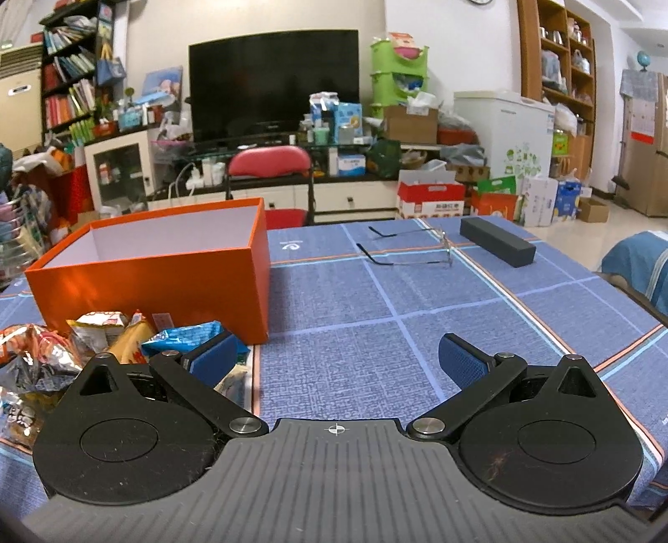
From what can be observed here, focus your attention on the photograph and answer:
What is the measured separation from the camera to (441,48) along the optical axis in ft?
5.947

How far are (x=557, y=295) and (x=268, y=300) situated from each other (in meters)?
0.388

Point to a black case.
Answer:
[497, 247]

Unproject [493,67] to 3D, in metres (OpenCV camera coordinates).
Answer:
(1.212, -1.547, 1.904)

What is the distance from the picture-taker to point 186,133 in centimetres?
159.3

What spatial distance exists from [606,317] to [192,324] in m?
0.500

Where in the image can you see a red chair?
(269, 165)

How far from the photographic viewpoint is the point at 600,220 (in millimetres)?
1901

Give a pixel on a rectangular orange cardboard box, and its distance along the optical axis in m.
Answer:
[159,280], 0.244 m

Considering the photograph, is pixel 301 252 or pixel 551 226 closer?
pixel 301 252

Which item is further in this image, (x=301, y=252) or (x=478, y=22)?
(x=478, y=22)

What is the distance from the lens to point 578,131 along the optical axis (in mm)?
2038

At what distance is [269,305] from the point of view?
356 millimetres

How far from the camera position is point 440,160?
1.663 metres

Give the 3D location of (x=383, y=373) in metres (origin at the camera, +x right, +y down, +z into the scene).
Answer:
(0.038, 0.097, 0.260)

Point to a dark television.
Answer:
(274, 84)

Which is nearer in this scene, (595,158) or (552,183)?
(552,183)

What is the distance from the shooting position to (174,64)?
1640mm

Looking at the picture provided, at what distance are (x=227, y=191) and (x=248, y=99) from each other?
88.1 cm

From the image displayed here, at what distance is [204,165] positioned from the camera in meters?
1.475

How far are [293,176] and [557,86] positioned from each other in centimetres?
229.0

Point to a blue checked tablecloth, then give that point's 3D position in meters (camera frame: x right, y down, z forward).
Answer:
(376,343), at (0.035, 0.079, 0.296)
